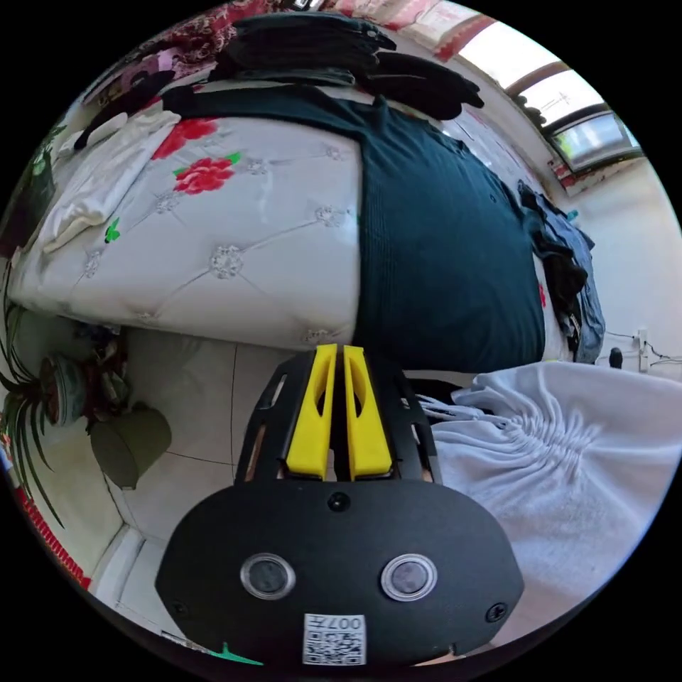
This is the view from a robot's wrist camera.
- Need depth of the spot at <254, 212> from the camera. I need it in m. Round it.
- Somewhere near 0.16 m.
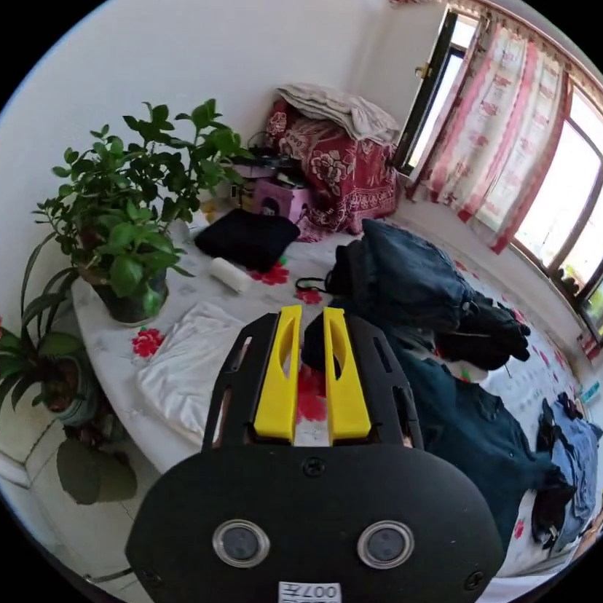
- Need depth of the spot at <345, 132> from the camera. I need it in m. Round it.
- Somewhere near 0.76 m.
